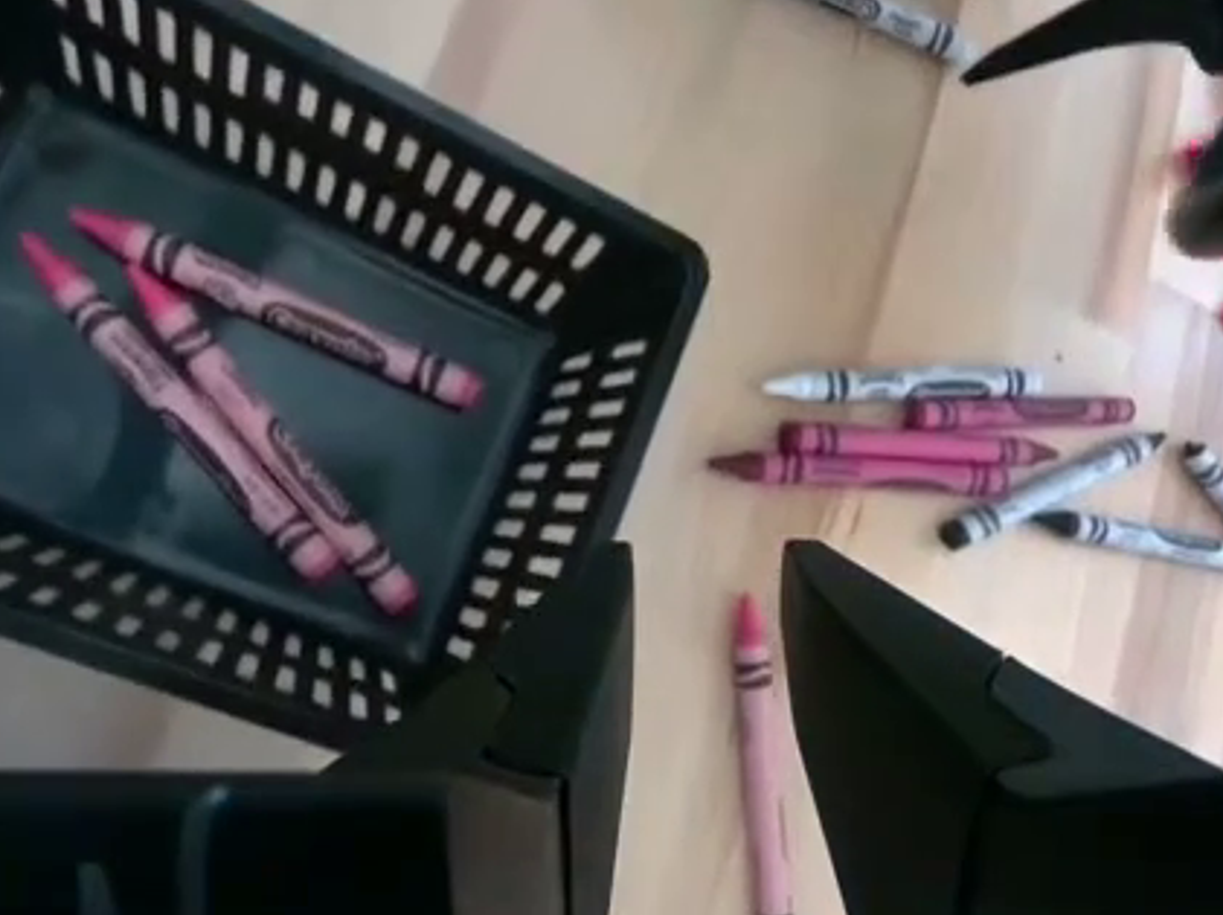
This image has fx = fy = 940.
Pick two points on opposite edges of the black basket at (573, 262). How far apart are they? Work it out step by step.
Real span ≈ 11.3 cm
Edge pixels: (49, 648), (264, 12)
Span in the image = √((264 − 49)² + (648 − 12)²) = 671 px
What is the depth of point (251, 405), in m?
0.200
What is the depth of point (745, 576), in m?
0.243
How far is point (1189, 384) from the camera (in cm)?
30.8
